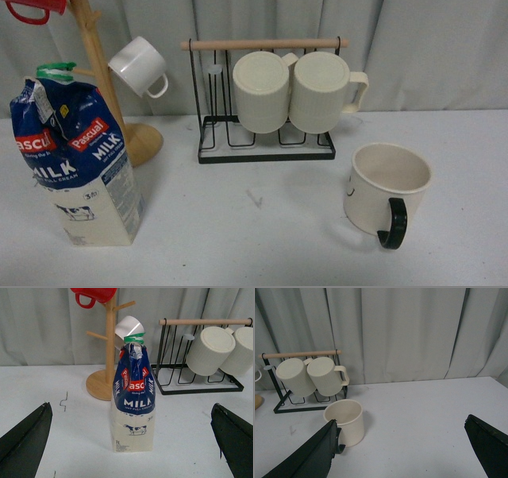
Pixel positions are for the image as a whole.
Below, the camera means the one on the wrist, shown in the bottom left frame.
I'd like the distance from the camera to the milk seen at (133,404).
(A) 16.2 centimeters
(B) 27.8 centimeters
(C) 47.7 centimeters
(B) 27.8 centimeters
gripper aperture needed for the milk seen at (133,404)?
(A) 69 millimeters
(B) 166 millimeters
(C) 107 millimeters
(A) 69 millimeters
